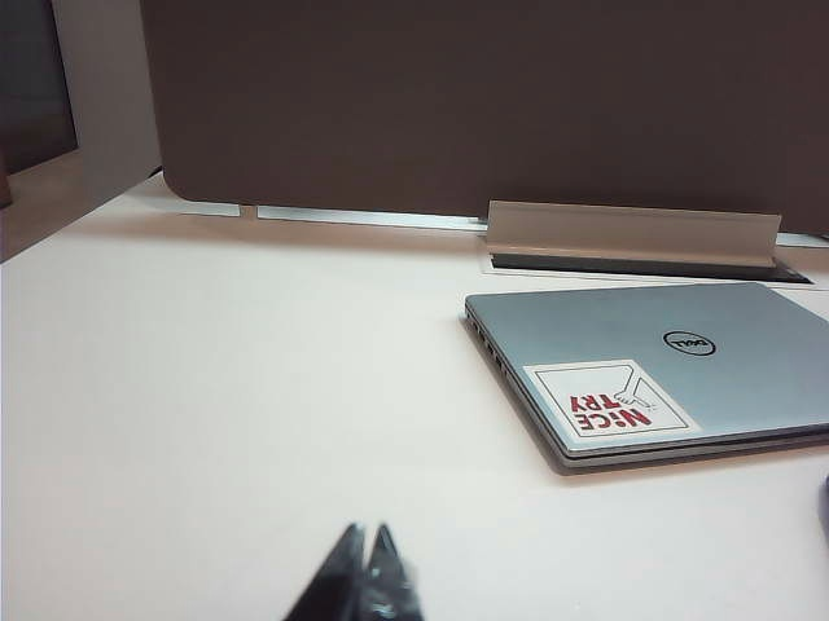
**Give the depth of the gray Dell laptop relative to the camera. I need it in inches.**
17.3 inches.

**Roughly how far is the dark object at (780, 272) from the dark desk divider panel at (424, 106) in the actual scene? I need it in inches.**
19.1 inches.

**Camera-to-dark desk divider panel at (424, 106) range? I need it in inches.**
28.8 inches.

